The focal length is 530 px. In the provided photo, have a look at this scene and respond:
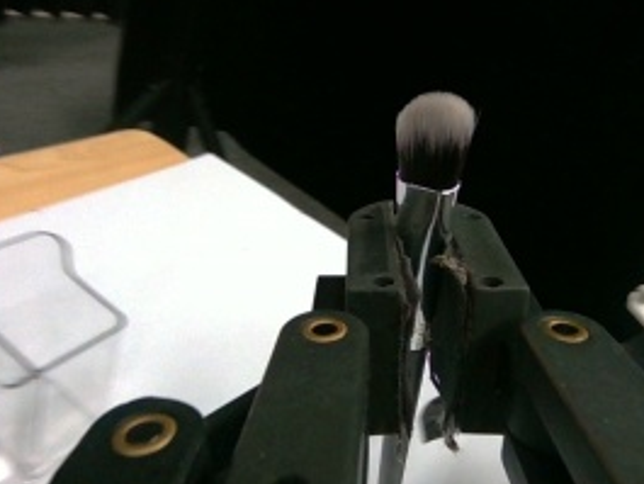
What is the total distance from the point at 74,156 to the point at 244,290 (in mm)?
237

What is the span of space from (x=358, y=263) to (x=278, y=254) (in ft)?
1.295

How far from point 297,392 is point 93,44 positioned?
246.1cm

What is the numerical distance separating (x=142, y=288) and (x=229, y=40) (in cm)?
115.3

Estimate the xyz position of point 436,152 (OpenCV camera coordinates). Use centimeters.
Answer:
(1.8, -1.4, 8.4)

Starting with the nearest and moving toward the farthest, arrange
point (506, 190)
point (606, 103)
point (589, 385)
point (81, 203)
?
point (589, 385)
point (81, 203)
point (606, 103)
point (506, 190)

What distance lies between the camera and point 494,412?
0.276 ft

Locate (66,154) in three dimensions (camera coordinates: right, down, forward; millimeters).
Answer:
(-244, -85, 526)

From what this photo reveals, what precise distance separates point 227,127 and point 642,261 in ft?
3.590

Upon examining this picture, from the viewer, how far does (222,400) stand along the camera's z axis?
34.3 centimetres

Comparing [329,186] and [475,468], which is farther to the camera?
[329,186]

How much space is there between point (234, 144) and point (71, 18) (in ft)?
4.321

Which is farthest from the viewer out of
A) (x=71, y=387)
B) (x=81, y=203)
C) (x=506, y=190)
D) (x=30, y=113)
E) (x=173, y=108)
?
(x=30, y=113)

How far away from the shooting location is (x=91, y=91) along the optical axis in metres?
1.895

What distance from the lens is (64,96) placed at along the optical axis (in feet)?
5.920

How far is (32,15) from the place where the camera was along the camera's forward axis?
7.176ft

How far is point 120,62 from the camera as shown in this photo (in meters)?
1.469

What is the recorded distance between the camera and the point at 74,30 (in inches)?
88.20

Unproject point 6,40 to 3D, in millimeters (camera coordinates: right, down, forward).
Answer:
(-1136, -730, 1978)

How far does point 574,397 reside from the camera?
0.191 feet

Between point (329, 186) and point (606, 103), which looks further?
point (329, 186)

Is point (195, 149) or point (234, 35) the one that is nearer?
point (234, 35)

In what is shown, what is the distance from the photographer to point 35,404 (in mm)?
236
